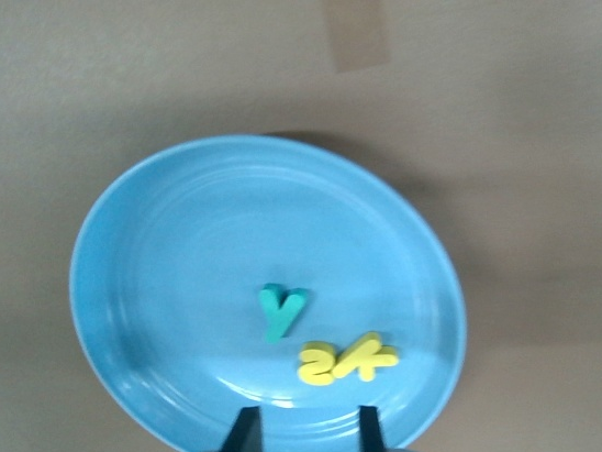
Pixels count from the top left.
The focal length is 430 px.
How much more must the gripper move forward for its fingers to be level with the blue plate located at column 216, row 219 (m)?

0.053

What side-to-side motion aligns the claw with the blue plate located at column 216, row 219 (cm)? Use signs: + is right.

-4.9

